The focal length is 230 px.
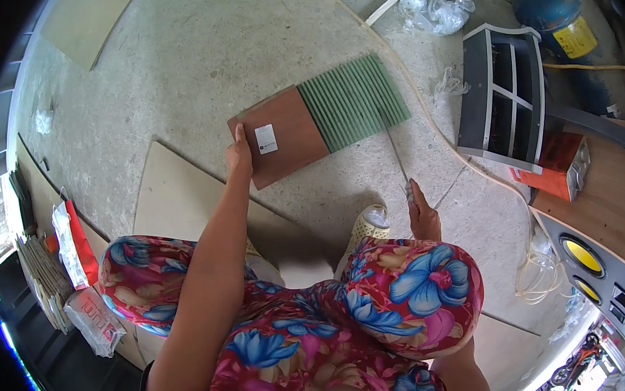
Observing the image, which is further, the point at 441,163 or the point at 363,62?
the point at 441,163

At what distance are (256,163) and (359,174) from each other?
0.776ft

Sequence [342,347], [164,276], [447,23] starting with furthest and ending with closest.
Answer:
[447,23], [164,276], [342,347]

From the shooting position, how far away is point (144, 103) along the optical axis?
46.4cm

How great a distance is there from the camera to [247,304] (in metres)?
0.321

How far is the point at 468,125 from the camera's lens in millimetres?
429

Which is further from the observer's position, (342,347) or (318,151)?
(318,151)

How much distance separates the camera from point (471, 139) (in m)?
0.420

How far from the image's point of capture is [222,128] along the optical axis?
0.500 metres

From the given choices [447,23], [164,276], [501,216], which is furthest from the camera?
[501,216]

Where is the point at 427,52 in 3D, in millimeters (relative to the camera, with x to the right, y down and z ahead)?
(276, -359, 423)

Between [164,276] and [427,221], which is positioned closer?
[164,276]

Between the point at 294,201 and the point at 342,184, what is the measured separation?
121 mm

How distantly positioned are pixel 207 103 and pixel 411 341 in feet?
1.926

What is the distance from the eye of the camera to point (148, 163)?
50.5 centimetres

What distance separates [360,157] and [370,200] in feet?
0.345

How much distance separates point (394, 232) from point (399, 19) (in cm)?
55.5

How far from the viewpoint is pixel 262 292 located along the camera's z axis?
36.5cm

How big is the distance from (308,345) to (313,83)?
48.0cm

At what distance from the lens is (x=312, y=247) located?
0.566m

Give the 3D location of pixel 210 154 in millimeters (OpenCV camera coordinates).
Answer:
(-253, -102, 514)

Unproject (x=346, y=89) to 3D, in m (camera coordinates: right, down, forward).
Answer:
(0.072, -0.235, 0.458)

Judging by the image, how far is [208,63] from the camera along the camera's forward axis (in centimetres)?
44.8
